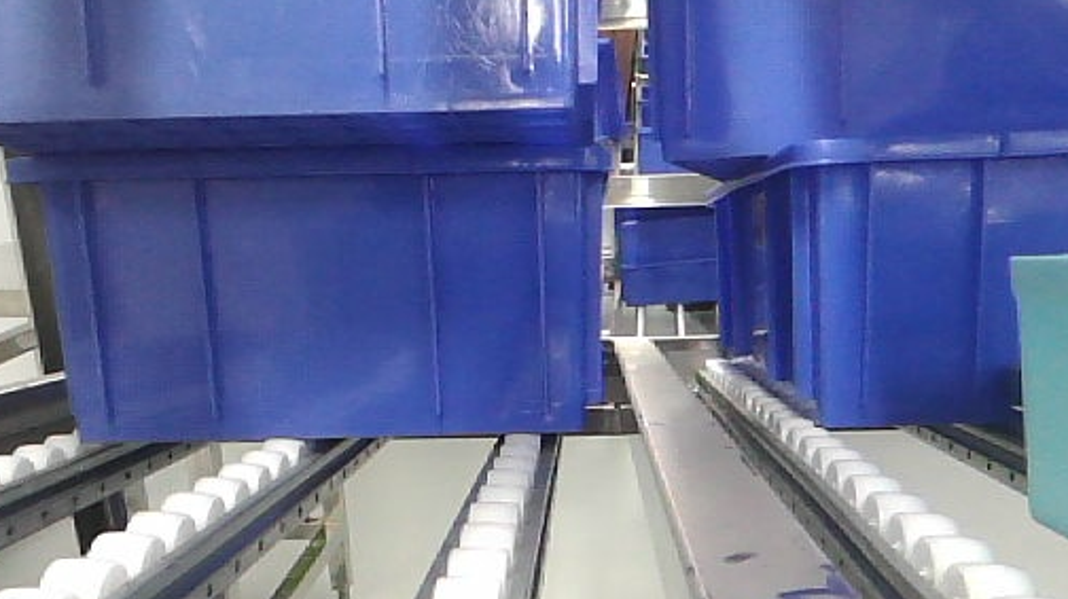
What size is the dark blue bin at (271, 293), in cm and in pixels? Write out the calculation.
Real size ~ 32.3 cm
Edge pixels: (60, 298), (598, 287)
Size in the image = sqrt((598 - 60)**2 + (298 - 287)**2) = 538 px
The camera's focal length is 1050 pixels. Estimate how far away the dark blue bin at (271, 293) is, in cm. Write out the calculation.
Depth = focal length * real size / size in the image = 1050 * 32.3 / 538 = 63.0 cm
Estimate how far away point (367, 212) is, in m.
0.617
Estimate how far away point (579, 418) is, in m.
0.656
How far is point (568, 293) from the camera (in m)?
0.631
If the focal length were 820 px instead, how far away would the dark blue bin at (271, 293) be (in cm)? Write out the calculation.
Depth = focal length * real size / size in the image = 820 * 32.3 / 538 = 49.2 cm
